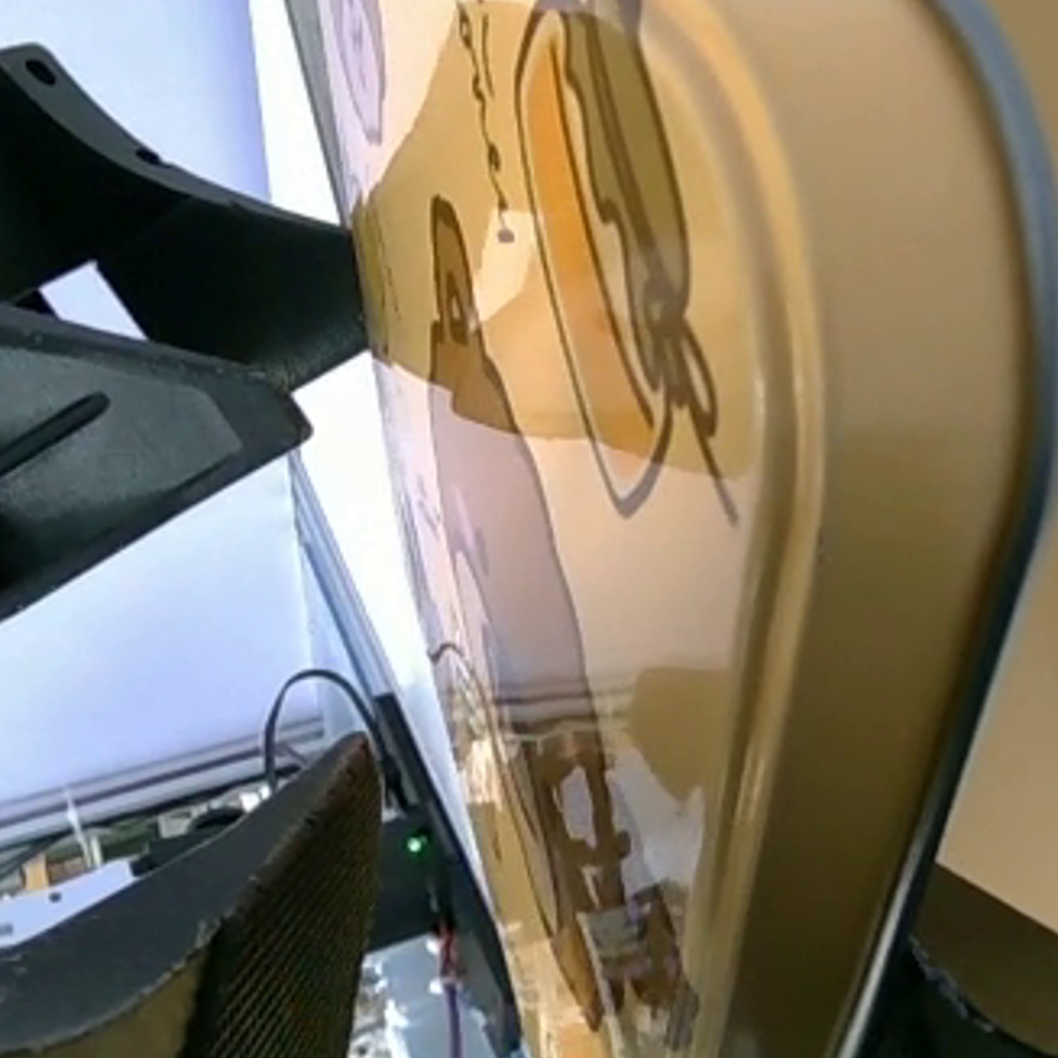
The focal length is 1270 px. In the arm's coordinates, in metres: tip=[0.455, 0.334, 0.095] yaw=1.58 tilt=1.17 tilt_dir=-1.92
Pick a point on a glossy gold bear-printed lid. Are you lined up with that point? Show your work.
Glossy gold bear-printed lid: at (697, 192)
Spot straight below the gripper: (1053, 624)
Error right in the image ≈ 0.048 m, ignoring height (the point only appears left of the landing spot because of the viewpoint)
Error up in the image ≈ 0.078 m
Image right, in the arm's axes = (cos(yaw), sin(yaw)) = (cos(1.58), sin(1.58)) = (-0.009, 1.000)
Image up, in the arm's axes = (-sin(yaw), cos(yaw)) = (-1.000, -0.009)
Move = error right × image right + error up × image up = 0.048 × (-0.009, 1.000) + 0.078 × (-1.000, -0.009) = (-0.078, 0.047) m
Goal = tip + move = (0.455, 0.334) + (-0.078, 0.047) = (0.377, 0.381) m
Distance to move = √((-0.078)² + 0.047²) = 0.091 m
Lined up (within 0.02 m)? 0.091 ≥ 0.02, so no
